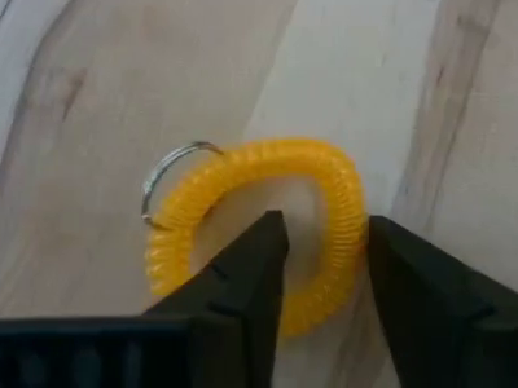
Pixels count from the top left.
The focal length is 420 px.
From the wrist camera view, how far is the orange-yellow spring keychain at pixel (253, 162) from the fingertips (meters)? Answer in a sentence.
The orange-yellow spring keychain at pixel (253, 162) lies roughly 0.03 m from the fingertips.
